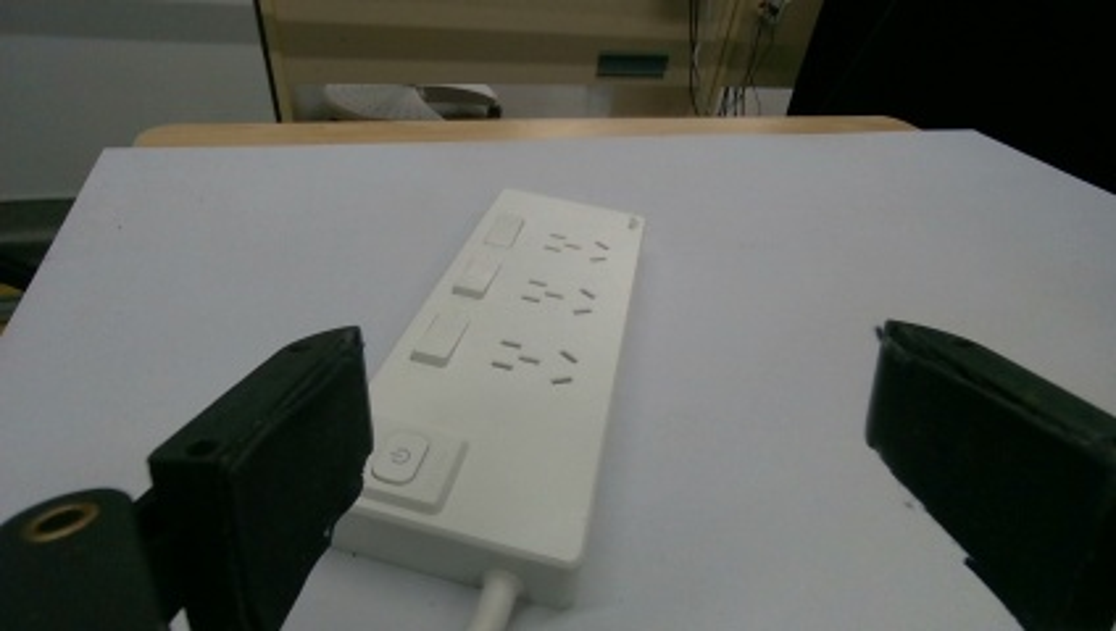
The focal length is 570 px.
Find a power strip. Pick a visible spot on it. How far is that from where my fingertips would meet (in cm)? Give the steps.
Where the fingertips would meet: pixel (607, 353), depth ~ 11.4 cm
Power strip: pixel (517, 361), depth ~ 22.1 cm
Ahead = object depth - fingertip depth = 22.1 - 11.4 = 10.7 cm
Right of the fingertips ~ -2.6 cm
Down from the fingertips ~ 1.0 cm
Straight-line distance = sqrt(ahead**2 + right**2 + down**2) = sqrt(10.7**2 + (-2.6)**2 + 1.0**2) = 11.1 cm
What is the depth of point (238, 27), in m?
1.19
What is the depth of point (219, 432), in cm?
6.4
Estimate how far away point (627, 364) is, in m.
0.26
